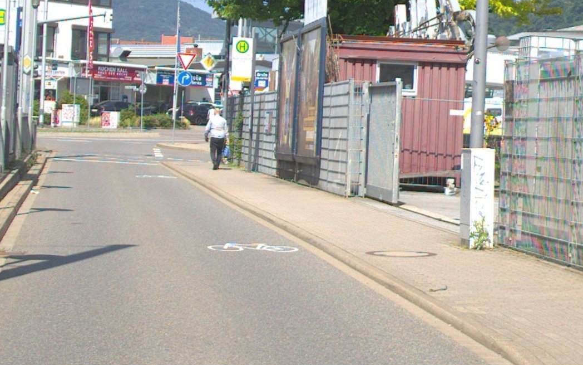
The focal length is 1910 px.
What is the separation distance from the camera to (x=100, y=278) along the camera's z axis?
1684cm

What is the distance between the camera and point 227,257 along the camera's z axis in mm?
19375

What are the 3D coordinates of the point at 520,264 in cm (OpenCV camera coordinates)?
(225, 80, 1869)

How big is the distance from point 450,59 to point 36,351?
29.6 m

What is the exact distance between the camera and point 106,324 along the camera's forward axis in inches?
524

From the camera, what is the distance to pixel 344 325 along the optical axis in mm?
13712

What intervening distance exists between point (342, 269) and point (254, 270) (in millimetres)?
908

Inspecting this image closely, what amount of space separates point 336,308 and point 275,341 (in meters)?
2.26

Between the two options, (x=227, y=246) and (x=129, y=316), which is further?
(x=227, y=246)

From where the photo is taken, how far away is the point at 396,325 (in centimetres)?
1380

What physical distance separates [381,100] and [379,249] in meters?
13.2

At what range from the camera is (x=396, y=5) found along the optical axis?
53341mm

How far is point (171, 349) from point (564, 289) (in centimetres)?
521

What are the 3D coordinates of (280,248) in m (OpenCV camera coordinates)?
(-0.12, 0.72, 21.01)

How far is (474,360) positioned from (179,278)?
18.2 feet

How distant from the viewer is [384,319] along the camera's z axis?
46.5 ft

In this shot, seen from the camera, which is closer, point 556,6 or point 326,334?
point 326,334

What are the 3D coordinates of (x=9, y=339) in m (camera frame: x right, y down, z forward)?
(-1.81, 0.99, 12.30)

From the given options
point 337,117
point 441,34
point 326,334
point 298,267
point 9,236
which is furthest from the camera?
point 441,34

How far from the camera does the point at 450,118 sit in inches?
1602

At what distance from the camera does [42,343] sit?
39.4 feet

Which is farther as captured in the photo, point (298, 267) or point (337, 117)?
point (337, 117)

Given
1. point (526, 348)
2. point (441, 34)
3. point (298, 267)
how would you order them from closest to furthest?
point (526, 348) → point (298, 267) → point (441, 34)
